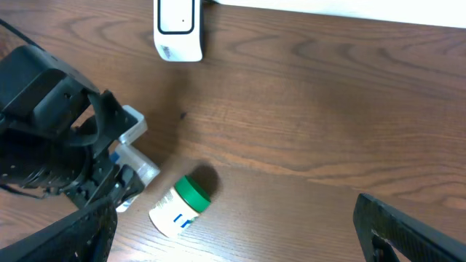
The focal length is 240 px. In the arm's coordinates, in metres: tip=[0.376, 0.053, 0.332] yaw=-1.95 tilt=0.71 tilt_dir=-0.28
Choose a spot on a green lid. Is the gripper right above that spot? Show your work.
Green lid: at (193, 193)
Spot straight below the gripper: (248, 202)
Error right in the image ≈ -0.086 m
Error up in the image ≈ 0.013 m
Image right, in the arm's axes = (cos(yaw), sin(yaw)) = (cos(-1.95), sin(-1.95)) = (-0.370, -0.929)
Image up, in the arm's axes = (-sin(yaw), cos(yaw)) = (0.929, -0.370)
Move = error right × image right + error up × image up = -0.086 × (-0.370, -0.929) + 0.013 × (0.929, -0.370) = (0.044, 0.075) m
Target = tip + move = (0.376, 0.053) + (0.044, 0.075) = (0.420, 0.128) m
Length of the move = √(0.044² + 0.075²) = 0.087 m
Lined up (within 0.02 m)? 0.087 ≥ 0.02, so no
